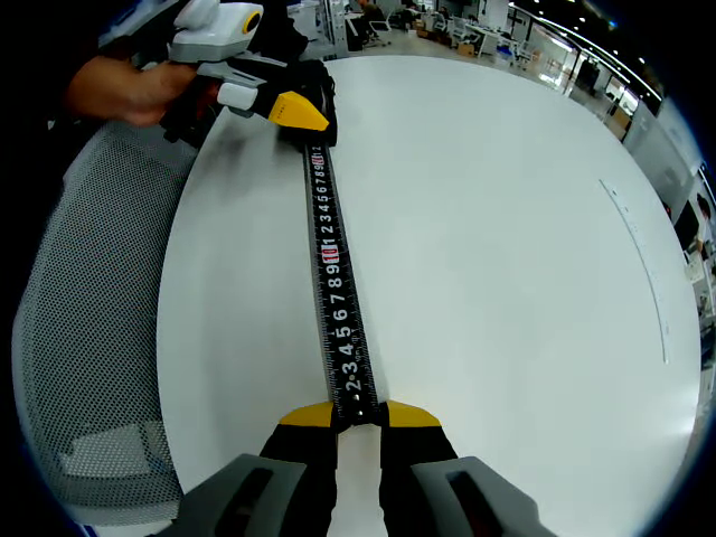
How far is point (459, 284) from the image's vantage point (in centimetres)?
14.9

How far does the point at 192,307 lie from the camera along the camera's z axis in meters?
0.153

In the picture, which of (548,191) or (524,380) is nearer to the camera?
(524,380)

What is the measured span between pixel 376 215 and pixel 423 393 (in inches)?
4.97

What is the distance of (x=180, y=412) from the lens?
0.124 metres

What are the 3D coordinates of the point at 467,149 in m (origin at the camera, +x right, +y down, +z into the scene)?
(0.109, -0.139, 0.196)

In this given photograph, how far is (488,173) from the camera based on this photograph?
0.602 ft

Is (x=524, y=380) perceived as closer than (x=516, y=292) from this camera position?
Yes

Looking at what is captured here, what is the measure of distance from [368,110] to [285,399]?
0.301m

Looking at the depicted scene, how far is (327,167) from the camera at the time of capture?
171mm

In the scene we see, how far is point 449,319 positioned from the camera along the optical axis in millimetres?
141

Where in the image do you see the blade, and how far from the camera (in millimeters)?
(337, 291), 127 millimeters

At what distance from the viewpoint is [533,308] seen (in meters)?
0.139

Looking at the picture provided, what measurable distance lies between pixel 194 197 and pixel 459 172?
0.885 feet

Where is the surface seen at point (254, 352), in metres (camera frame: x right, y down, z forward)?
(-0.069, 0.045, 0.140)

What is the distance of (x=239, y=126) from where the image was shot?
0.794ft

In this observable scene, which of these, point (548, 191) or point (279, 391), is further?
point (548, 191)

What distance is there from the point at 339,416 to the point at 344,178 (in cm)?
17.5
